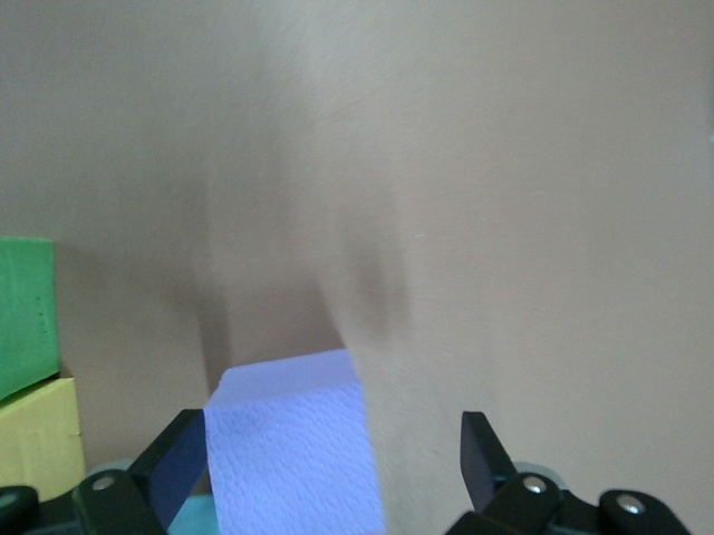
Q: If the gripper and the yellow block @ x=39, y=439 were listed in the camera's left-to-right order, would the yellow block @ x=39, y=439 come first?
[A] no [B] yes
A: B
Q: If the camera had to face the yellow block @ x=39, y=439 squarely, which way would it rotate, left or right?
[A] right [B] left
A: B
